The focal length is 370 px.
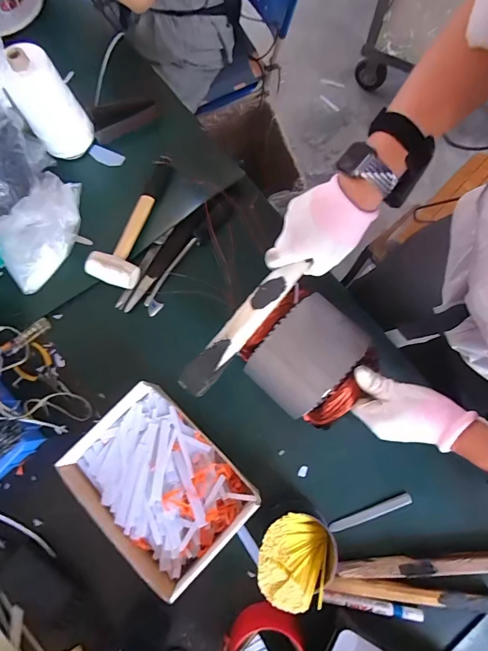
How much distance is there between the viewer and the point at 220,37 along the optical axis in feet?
3.339

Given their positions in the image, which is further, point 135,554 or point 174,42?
point 174,42

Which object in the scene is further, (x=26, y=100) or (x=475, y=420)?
(x=26, y=100)

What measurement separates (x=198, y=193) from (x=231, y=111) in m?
0.626

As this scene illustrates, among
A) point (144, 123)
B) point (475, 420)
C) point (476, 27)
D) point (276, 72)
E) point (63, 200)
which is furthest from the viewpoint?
point (276, 72)

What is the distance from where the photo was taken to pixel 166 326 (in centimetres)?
64.3

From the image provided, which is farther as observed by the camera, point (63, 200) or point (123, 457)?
point (63, 200)

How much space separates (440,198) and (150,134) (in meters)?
0.722

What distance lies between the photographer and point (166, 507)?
1.711ft

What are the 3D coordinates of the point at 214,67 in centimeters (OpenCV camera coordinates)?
(-8.5, -74.2, 107.0)

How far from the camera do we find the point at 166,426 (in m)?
0.563

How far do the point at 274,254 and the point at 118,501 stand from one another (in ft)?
1.350

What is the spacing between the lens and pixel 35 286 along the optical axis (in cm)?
65.1

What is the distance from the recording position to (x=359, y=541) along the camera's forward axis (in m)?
0.559

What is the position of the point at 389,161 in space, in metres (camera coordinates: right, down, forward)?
(0.155, -0.175, 0.396)

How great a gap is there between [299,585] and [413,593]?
0.637 feet

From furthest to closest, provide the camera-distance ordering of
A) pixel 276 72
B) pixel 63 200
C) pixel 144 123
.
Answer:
pixel 276 72 → pixel 144 123 → pixel 63 200

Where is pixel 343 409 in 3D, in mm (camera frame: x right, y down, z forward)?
(126, 106, 471)

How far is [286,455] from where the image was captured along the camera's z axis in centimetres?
58.8

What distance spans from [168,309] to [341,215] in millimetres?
347

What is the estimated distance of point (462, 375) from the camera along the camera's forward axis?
66.5 cm

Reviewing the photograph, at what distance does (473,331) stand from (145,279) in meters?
0.514

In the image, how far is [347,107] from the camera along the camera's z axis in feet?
5.591
